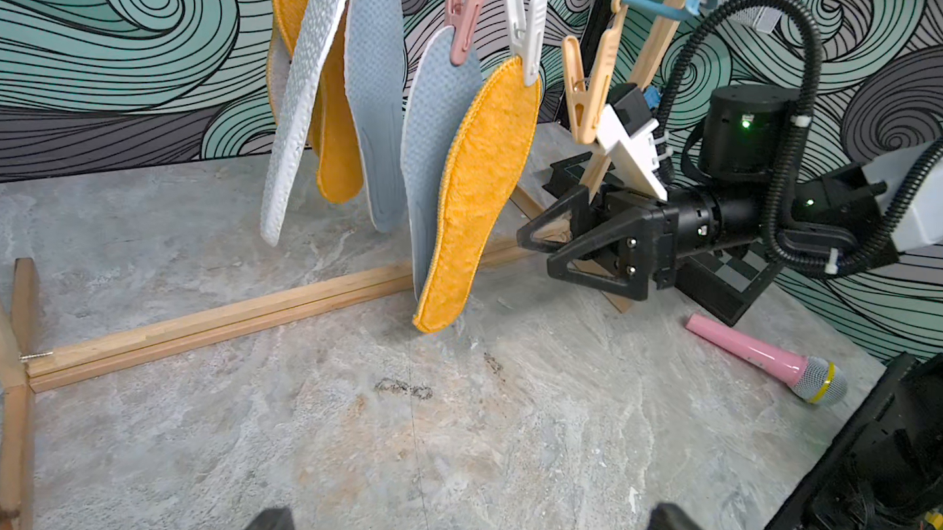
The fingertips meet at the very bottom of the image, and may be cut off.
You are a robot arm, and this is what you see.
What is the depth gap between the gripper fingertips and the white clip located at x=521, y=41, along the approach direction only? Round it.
Looking down the gripper's axis, the fingertips are behind the white clip located at x=521, y=41 by 0.27 m.
